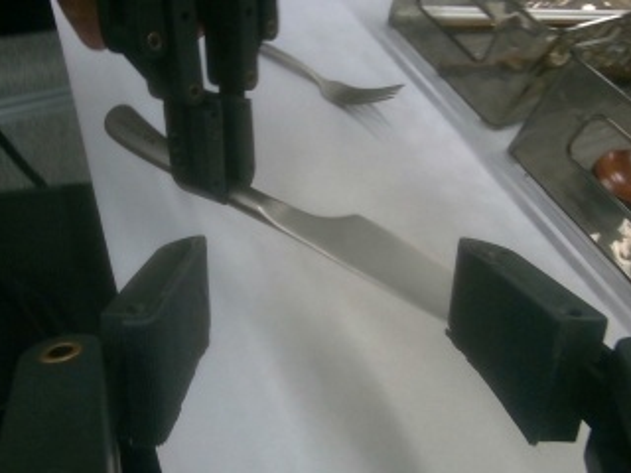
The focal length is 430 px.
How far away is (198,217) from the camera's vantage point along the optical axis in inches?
9.54

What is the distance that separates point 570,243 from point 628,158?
0.070 m

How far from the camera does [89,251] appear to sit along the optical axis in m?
0.338

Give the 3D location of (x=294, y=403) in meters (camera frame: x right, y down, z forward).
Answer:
(-0.010, 0.076, 0.194)

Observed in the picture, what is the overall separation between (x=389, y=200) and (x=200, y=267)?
0.631 ft

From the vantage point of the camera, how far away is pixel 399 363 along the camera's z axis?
210mm

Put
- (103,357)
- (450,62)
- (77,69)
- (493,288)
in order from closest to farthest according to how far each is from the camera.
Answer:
(103,357)
(493,288)
(77,69)
(450,62)

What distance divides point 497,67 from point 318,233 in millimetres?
201

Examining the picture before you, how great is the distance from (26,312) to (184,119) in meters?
0.176

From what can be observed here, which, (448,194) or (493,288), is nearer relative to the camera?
(493,288)

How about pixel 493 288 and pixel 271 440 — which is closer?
pixel 493 288

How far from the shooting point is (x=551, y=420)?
0.074 metres

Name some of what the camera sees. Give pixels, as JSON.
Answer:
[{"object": "blade", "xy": [367, 245]}]

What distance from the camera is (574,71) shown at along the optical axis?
0.241 metres

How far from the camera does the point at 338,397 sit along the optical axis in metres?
0.198

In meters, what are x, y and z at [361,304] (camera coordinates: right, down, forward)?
(0.024, 0.036, 0.225)

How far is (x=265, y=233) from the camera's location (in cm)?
24.2

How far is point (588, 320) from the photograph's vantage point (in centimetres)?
6.9
